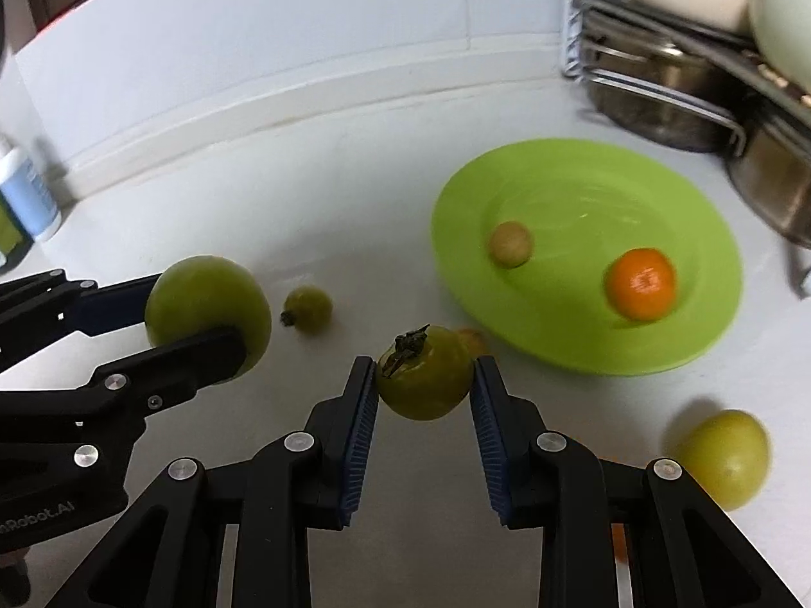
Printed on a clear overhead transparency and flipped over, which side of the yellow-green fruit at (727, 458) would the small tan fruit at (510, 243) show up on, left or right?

Right

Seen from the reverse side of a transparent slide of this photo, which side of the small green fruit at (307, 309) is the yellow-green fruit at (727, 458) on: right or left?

Left

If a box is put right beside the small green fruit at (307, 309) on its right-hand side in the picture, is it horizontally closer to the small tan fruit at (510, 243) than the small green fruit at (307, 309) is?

Yes

